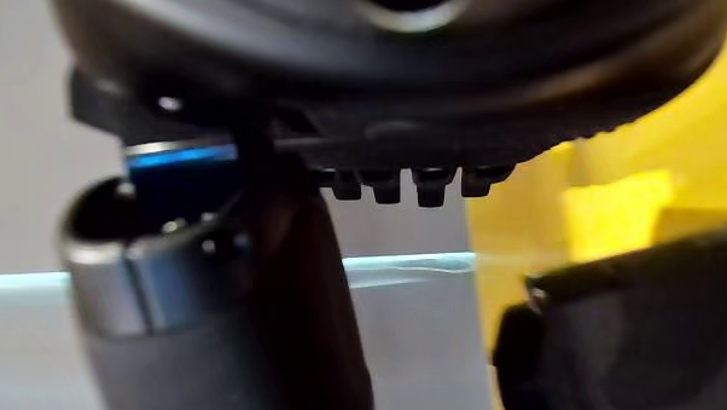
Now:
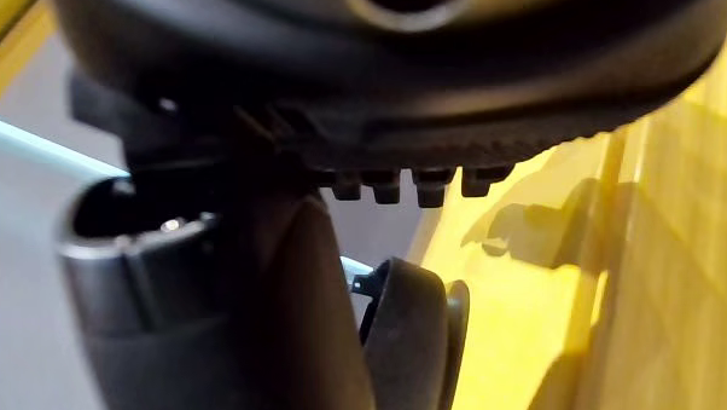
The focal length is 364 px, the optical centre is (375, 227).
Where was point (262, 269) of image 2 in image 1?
on the gripper
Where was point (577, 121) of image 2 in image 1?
on the gripper
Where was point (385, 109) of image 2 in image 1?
on the gripper
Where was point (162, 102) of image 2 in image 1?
on the gripper
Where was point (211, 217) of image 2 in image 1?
on the gripper
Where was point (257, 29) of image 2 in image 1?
moved
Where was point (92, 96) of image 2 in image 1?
on the gripper
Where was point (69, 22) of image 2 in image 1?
on the gripper
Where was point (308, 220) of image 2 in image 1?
on the gripper
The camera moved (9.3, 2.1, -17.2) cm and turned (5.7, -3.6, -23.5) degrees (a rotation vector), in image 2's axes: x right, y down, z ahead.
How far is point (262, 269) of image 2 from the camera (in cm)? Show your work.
Match in image 1: it moves with the camera, so can't triangulate
Depth ~ 5.2 cm
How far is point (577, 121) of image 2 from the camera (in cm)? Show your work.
Match in image 1: it moves with the camera, so can't triangulate
Depth ~ 6.1 cm
